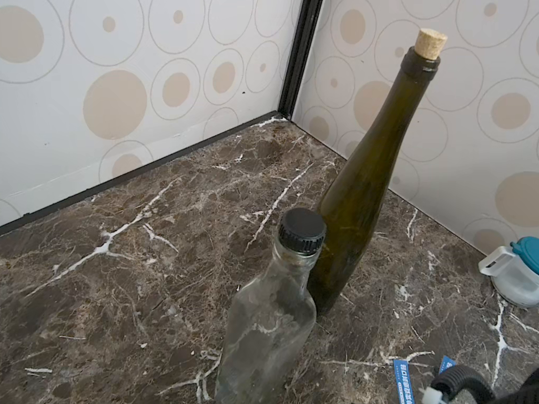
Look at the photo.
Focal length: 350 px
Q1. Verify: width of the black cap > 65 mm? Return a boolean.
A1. False

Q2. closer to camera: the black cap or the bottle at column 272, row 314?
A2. The black cap is closer to the camera.

